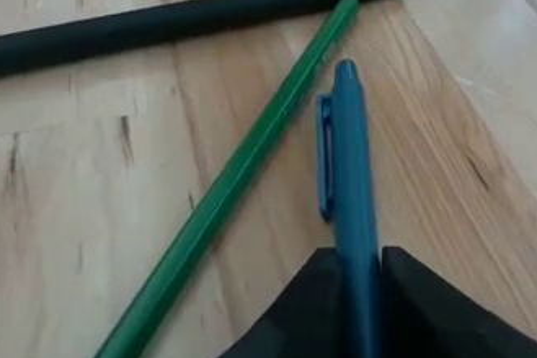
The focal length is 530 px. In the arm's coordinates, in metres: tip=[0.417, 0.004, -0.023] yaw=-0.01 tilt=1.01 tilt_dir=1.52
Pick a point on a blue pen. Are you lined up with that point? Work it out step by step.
Blue pen: at (345, 193)
Where the gripper would land if lowered vertically: (357, 273)
Offset right in the image ~ -0.003 m
Offset up in the image ~ 0.012 m
Image right, in the arm's axes = (cos(yaw), sin(yaw)) = (cos(-0.01), sin(-0.01)) = (1.000, -0.010)
Image up, in the arm's axes = (-sin(yaw), cos(yaw)) = (0.010, 1.000)
Move = offset right * image right + offset up * image up = -0.003 * (1.000, -0.010) + 0.012 * (0.010, 1.000) = (-0.003, 0.012) m
New position = tip + move = (0.417, 0.004) + (-0.003, 0.012) = (0.414, 0.016) m
Length of the move = sqrt((-0.003)**2 + 0.012**2) = 0.012 m
Lined up (within 0.02 m)? 0.012 < 0.02, so yes
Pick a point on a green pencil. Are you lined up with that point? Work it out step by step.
Green pencil: at (219, 201)
Where the gripper would land if lowered vertically: (357, 273)
Offset right in the image ~ -0.029 m
Offset up in the image ~ 0.012 m
Image right, in the arm's axes = (cos(yaw), sin(yaw)) = (cos(-0.01), sin(-0.01)) = (1.000, -0.010)
Image up, in the arm's axes = (-sin(yaw), cos(yaw)) = (0.010, 1.000)
Move = offset right * image right + offset up * image up = -0.029 * (1.000, -0.010) + 0.012 * (0.010, 1.000) = (-0.029, 0.012) m
New position = tip + move = (0.417, 0.004) + (-0.029, 0.012) = (0.388, 0.016) m
Length of the move = sqrt((-0.029)**2 + 0.012**2) = 0.031 m
Lined up (within 0.02 m)? 0.031 >= 0.02, so no
